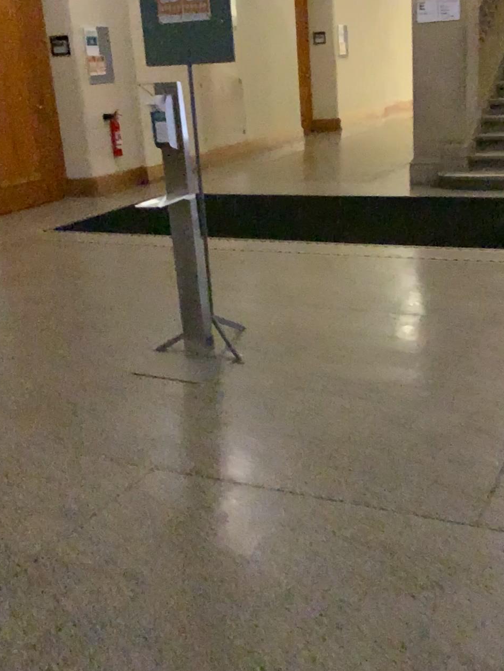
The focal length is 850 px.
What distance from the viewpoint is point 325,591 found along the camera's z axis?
2368 mm

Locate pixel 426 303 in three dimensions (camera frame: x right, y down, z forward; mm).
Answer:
(983, -179, 4741)

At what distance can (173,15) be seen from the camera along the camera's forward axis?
384 centimetres

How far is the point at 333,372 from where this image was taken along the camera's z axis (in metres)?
3.90

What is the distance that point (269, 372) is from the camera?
13.0 ft

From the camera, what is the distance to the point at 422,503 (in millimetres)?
2762

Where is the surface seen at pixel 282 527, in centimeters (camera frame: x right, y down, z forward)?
(10, 61, 270)

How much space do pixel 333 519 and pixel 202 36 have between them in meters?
2.33

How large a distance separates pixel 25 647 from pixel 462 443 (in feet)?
5.46

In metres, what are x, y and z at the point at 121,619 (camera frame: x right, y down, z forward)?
(-0.35, 0.76, 2.34)

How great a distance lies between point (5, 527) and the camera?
9.34ft

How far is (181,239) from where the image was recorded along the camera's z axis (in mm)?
4053

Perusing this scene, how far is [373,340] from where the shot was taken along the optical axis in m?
4.25

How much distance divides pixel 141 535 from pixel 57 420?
3.50 ft

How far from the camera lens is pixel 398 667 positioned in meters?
2.06

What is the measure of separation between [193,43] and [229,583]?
98.6 inches

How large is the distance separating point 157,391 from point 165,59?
1549mm
